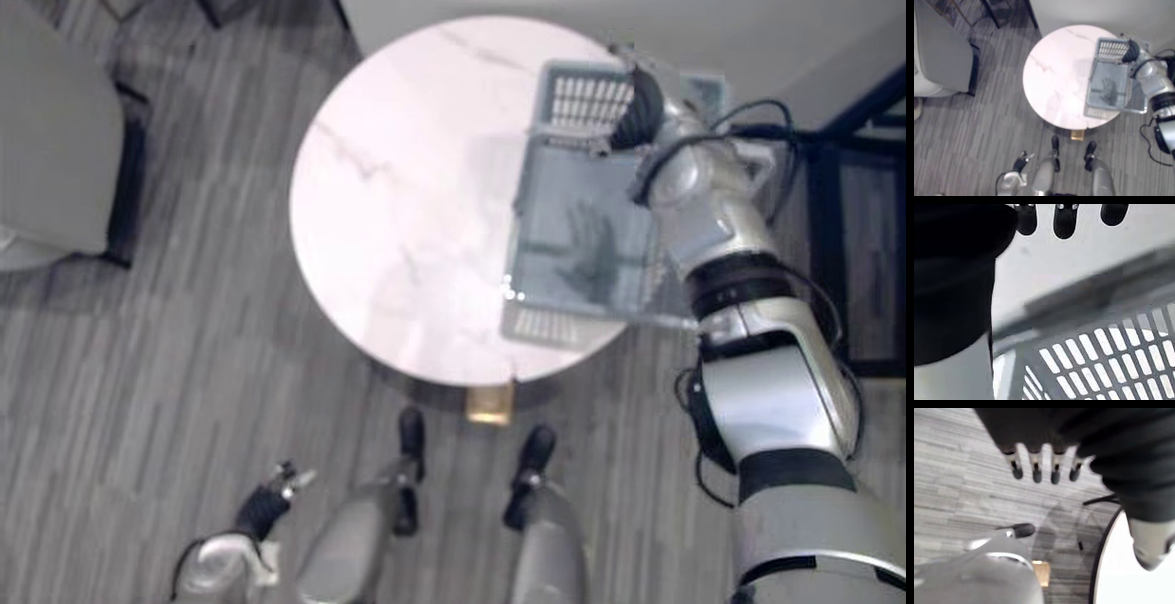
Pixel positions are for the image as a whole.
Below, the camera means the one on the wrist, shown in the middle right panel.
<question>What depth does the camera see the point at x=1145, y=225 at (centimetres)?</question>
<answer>approximately 50.0cm</answer>
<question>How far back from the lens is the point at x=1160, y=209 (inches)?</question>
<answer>approximately 19.2in</answer>
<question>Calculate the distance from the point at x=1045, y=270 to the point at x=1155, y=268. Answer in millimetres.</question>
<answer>approximately 395mm</answer>
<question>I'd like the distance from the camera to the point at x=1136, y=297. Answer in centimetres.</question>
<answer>approximately 14.8cm</answer>
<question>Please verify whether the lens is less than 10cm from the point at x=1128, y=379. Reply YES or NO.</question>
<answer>NO</answer>
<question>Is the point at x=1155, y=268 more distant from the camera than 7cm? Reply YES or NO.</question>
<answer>YES</answer>
